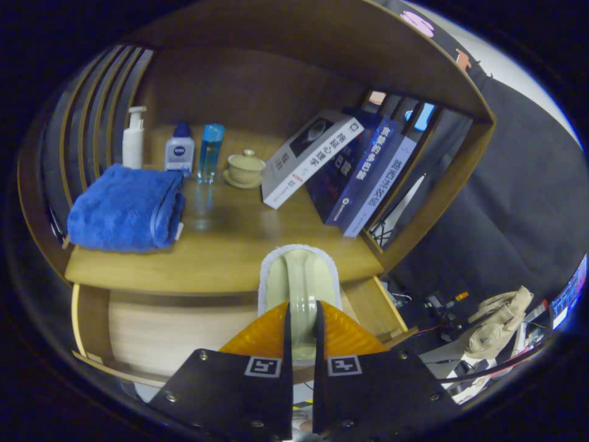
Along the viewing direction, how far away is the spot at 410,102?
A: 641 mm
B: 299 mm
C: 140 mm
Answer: B
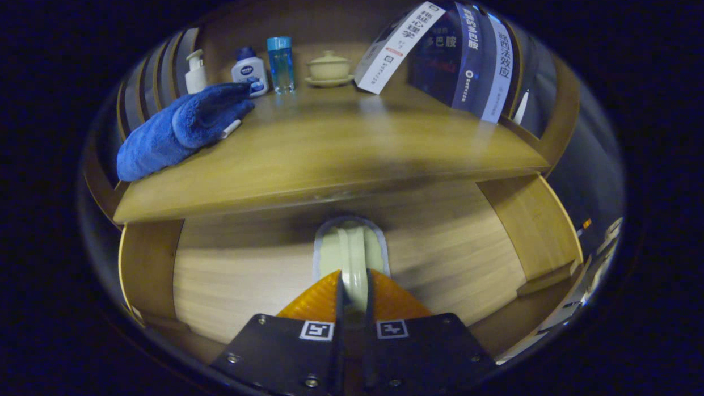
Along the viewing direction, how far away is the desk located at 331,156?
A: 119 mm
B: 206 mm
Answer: A
